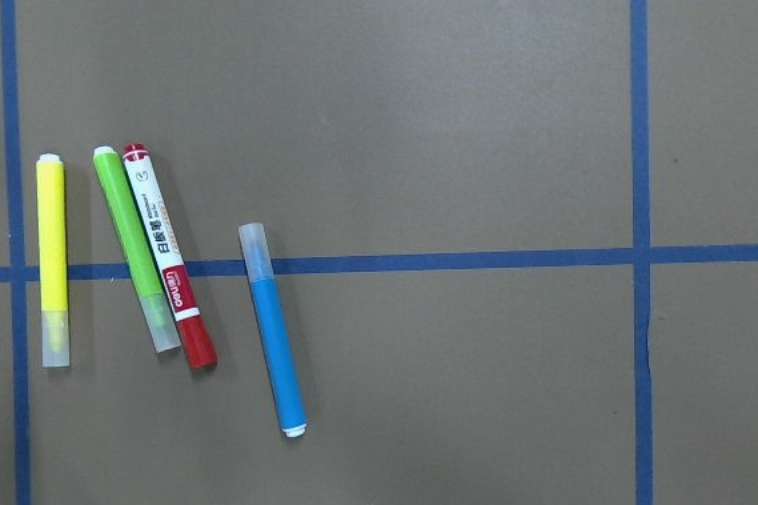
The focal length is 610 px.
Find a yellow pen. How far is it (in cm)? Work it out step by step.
Pixel: (49, 167)
Edge pixels: (49, 153), (56, 365)
Apparent size = √((56 − 49)² + (365 − 153)²) = 212 px
Real size ≈ 13.4 cm
Depth = focal length × real size ÷ apparent size = 610 × 13.4 ÷ 212 = 38.6 cm
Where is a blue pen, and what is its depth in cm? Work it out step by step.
Pixel: (253, 243)
Edge pixels: (249, 224), (296, 436)
Apparent size = √((296 − 249)² + (436 − 224)²) = 217 px
Real size ≈ 13.3 cm
Depth = focal length × real size ÷ apparent size = 610 × 13.3 ÷ 217 = 37.4 cm
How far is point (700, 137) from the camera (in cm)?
37.1
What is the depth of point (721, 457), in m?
0.373
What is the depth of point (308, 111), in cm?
38.6
